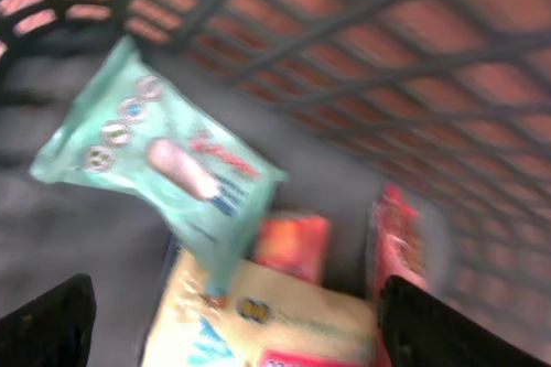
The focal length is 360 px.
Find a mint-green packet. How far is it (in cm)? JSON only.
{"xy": [155, 169], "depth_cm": 19.0}
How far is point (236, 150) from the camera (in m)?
0.220
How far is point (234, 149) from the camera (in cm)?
22.0
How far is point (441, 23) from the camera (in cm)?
11.4
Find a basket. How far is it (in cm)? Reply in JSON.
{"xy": [375, 47], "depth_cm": 13.9}
